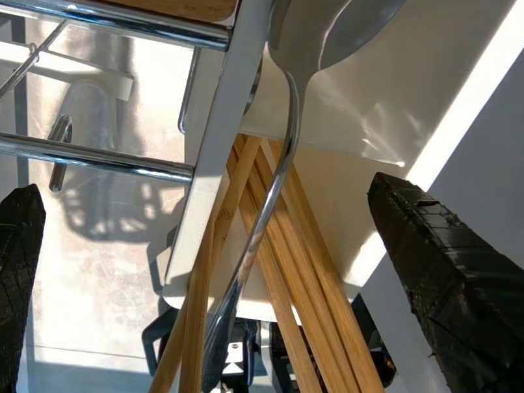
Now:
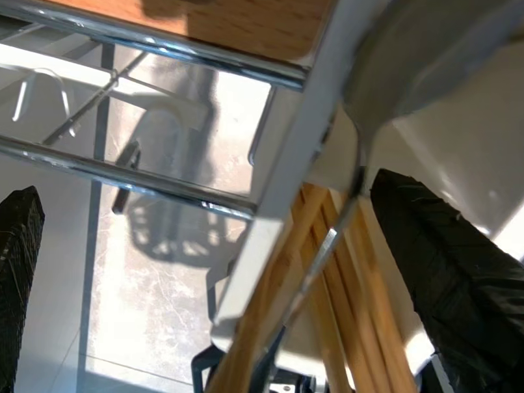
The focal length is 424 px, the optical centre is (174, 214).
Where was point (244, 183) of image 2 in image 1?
[176, 153]
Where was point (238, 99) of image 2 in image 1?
[161, 71]
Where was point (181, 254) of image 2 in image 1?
[119, 232]
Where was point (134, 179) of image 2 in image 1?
[68, 153]
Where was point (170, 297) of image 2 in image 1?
[113, 276]
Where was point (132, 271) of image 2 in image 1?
[72, 254]
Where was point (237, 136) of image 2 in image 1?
[163, 108]
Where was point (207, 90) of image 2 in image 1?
[126, 63]
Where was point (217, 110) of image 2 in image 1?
[139, 84]
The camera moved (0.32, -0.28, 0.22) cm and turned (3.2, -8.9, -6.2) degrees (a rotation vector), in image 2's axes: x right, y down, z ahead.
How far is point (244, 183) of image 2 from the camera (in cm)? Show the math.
In image 1: (176, 153)
Lens distortion: small
Without the rotation = (176, 153) rotated by (-3.2, 8.9, 6.2) degrees = (247, 180)
Shift in x = 247 - 244 = 3 px, too small to triangulate
Depth by eye ≈ 77.8 cm
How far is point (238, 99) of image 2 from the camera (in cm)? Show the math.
In image 1: (161, 71)
Lens distortion: small
Without the rotation = (161, 71) rotated by (-3.2, 8.9, 6.2) degrees = (241, 99)
Shift in x = 241 - 238 = 3 px, too small to triangulate
Depth by eye ≈ 68.4 cm
